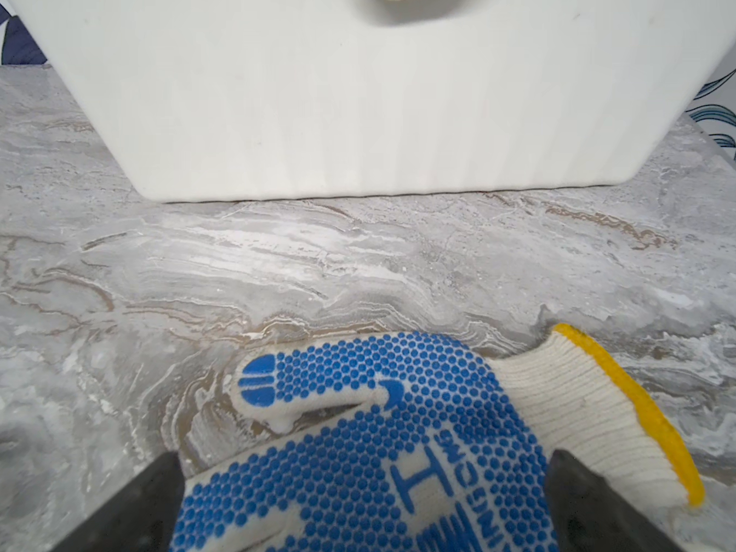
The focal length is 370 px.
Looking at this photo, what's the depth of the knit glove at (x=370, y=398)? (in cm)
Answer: Somewhere near 15.5 centimetres.
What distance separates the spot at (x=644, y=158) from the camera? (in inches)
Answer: Somewhere near 8.6 inches.
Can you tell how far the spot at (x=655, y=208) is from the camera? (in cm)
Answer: 23.0 centimetres or so.
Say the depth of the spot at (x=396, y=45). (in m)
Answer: It's about 0.157 metres away.
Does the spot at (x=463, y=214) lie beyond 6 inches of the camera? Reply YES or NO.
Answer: YES
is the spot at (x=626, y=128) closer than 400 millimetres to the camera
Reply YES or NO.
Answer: YES
